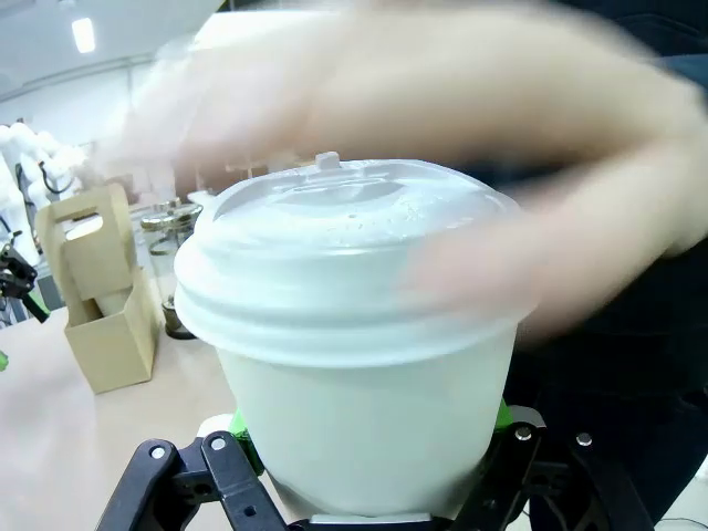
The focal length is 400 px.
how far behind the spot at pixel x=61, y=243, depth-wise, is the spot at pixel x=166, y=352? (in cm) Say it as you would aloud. eight centimetres
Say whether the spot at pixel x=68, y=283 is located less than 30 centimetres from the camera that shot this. nope
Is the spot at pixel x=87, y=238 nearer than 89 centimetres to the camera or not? yep
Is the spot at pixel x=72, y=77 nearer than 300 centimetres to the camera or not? nope
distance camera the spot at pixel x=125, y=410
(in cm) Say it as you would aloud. thirty-eight centimetres
